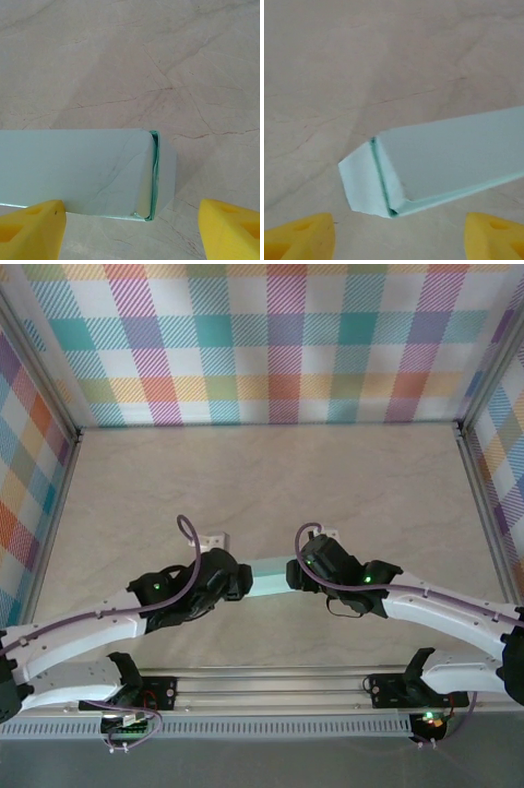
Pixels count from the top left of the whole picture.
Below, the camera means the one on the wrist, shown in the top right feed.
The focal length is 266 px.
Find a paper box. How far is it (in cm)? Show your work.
Position in the image: (475, 156)
Edge pixels: (461, 116), (485, 189)
Span in pixels = sqrt((485 - 461)**2 + (189 - 116)**2) = 77 px
True span ~ 4.0 cm
Distance = focal length * true span / span in pixels = 266 * 4.0 / 77 = 13.8 cm
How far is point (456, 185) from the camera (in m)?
0.12
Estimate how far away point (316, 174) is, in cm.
21.3
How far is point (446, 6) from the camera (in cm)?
30.6
